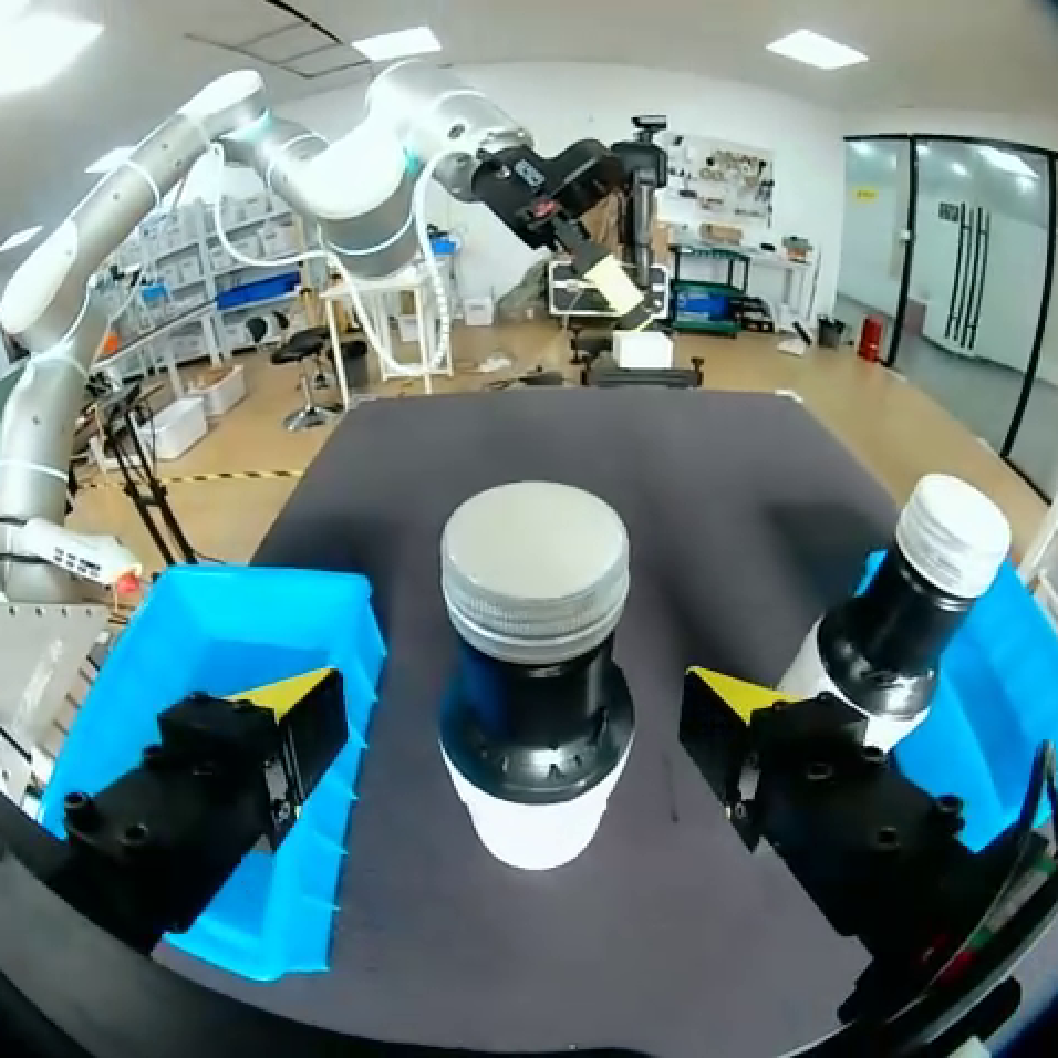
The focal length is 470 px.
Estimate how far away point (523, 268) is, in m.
3.745
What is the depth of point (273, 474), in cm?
196.0
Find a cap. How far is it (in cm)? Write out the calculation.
Location: (532, 550)
Opposite edges: (443, 573), (627, 573)
Span in pixels = 627 - 443 = 184 px
Real span ≈ 3.6 cm
Distance from the camera = focal length * real span / span in pixels = 470 * 3.6 / 184 = 9.2 cm
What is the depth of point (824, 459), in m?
0.502
